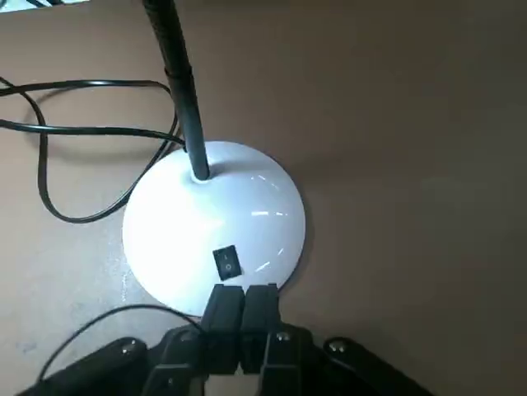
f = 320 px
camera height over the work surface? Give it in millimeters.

247 mm

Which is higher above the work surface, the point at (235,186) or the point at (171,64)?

the point at (171,64)

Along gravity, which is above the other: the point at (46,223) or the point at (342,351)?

the point at (342,351)

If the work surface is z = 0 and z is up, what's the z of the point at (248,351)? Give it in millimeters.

126 mm

